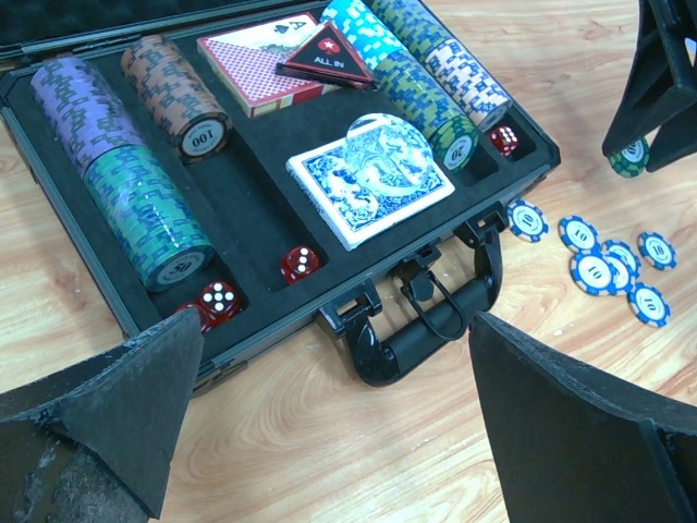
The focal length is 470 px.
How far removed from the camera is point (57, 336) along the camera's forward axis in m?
0.252

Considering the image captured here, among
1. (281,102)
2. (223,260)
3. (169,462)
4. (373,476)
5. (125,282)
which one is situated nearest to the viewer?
(169,462)

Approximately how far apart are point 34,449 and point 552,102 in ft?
1.734

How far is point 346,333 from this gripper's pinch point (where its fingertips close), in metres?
0.115

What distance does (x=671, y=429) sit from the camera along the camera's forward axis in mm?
64

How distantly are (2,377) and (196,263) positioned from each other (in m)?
0.116

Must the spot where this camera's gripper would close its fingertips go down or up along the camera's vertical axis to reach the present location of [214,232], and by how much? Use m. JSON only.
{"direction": "up", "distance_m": 0.034}

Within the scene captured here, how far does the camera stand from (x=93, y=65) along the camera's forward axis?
10.56 inches

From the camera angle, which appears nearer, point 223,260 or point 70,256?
point 223,260

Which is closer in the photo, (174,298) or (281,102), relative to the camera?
(174,298)

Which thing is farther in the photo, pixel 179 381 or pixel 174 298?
pixel 174 298

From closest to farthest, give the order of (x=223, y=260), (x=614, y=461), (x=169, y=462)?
(x=614, y=461)
(x=169, y=462)
(x=223, y=260)

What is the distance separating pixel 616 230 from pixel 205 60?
1.216ft

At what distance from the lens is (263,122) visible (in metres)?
0.293

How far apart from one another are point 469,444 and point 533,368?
0.214 m

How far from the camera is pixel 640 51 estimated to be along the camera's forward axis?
14.22 inches

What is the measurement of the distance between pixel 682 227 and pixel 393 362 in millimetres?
357

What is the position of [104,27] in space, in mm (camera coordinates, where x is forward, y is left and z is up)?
(291, 154, 147)

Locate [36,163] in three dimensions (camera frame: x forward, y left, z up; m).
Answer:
(0.240, 0.162, 0.051)

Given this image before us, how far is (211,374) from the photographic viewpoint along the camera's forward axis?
22.2 centimetres

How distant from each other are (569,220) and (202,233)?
0.316m

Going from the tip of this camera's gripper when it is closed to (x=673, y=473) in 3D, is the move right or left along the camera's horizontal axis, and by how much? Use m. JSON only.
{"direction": "right", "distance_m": 0.047}

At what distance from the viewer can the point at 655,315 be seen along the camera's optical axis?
0.387 metres

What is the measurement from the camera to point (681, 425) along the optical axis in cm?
6.6

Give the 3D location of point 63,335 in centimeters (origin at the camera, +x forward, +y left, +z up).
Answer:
(25.4, 15.7, -4.1)

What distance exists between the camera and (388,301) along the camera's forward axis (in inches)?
12.31

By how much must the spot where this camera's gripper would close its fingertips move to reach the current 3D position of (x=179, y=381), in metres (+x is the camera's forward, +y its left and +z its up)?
(-0.023, 0.042, -0.014)
